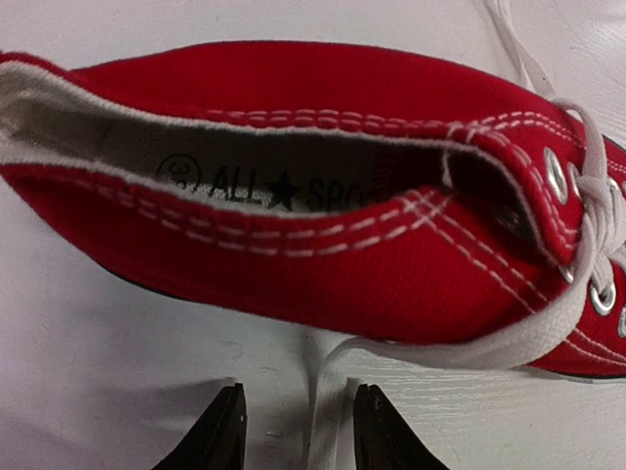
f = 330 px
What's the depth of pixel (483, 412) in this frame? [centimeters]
9.7 cm.

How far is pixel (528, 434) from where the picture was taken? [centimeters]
9.6 cm.

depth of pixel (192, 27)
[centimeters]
11.1 cm.

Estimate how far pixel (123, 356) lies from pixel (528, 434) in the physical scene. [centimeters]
15.7 cm.

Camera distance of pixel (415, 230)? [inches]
1.6 in.

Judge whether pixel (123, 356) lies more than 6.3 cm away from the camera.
Yes.

